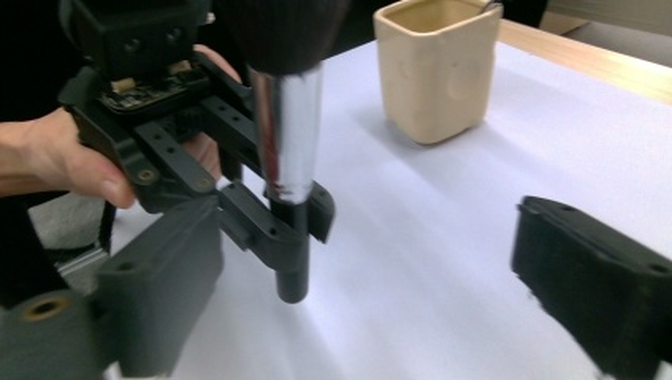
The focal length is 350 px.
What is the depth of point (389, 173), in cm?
31.1
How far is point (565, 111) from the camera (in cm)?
32.5
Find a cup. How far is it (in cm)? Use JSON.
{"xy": [435, 34], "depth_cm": 24.8}
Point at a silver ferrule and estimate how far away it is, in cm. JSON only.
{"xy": [287, 94], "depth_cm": 9.6}
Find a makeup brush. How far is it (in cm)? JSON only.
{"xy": [286, 117], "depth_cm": 10.2}
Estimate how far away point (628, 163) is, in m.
0.267
